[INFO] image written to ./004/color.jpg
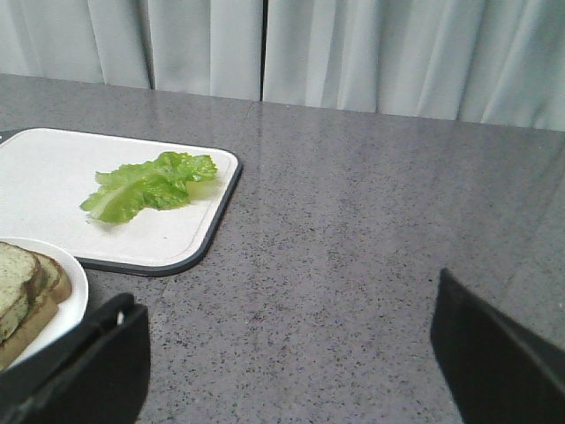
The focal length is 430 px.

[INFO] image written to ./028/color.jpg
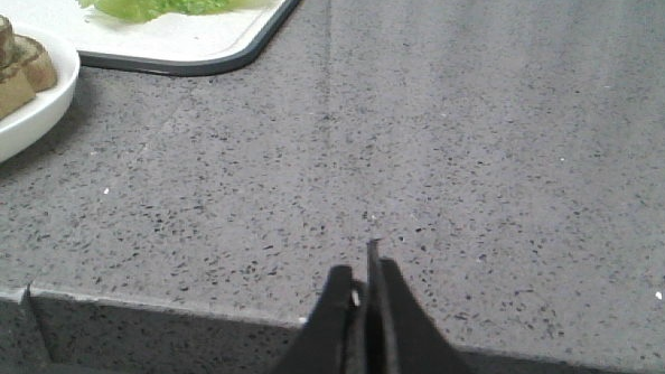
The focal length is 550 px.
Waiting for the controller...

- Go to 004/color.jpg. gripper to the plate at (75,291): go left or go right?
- left
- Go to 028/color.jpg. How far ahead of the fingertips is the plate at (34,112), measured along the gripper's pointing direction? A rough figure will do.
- 0.14 m
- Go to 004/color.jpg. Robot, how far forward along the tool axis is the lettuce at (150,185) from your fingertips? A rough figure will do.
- 0.36 m
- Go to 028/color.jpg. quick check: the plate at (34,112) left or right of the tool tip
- left
